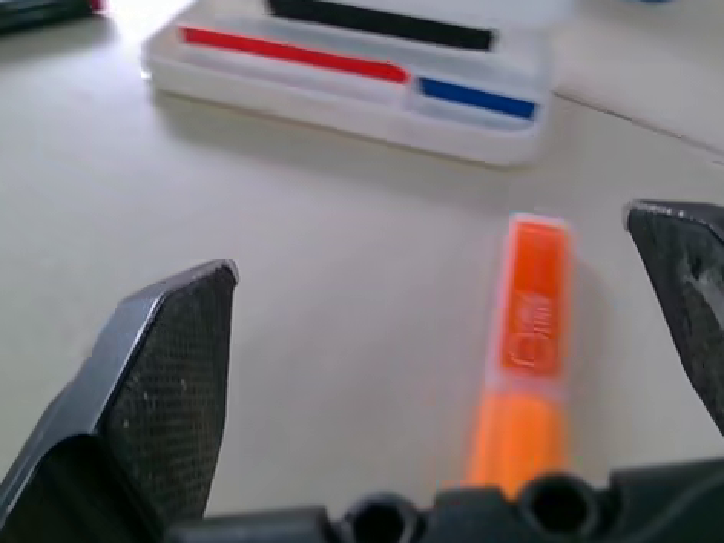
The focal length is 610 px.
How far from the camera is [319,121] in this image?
10.83 inches

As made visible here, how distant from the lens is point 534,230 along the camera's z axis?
0.223m

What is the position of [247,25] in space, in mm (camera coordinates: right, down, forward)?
(-62, -135, 325)

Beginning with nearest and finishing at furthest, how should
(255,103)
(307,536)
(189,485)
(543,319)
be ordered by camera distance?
1. (307,536)
2. (189,485)
3. (543,319)
4. (255,103)

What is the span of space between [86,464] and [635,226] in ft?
0.284

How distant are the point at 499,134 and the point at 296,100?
93 millimetres

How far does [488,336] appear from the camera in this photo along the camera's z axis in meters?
0.217

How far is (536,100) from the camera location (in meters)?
0.291

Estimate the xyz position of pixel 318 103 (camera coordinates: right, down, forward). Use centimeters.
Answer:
(-2.0, -7.7, 27.4)

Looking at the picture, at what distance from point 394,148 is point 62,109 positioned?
0.156m

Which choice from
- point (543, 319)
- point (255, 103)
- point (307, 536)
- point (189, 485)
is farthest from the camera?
point (255, 103)

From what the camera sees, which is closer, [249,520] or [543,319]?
[249,520]

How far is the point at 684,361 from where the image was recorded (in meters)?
0.086

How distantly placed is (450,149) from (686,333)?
0.194 m

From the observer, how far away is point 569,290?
0.233 m

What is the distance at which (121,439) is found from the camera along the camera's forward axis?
65 millimetres

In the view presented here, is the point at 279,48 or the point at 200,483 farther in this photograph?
the point at 279,48

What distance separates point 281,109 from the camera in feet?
0.911

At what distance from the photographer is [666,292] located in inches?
3.54

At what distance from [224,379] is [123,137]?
204 millimetres

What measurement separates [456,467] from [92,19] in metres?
0.303

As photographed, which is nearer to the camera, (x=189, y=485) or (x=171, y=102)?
(x=189, y=485)

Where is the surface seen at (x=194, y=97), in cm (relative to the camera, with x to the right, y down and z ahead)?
(-8.0, -8.3, 28.7)
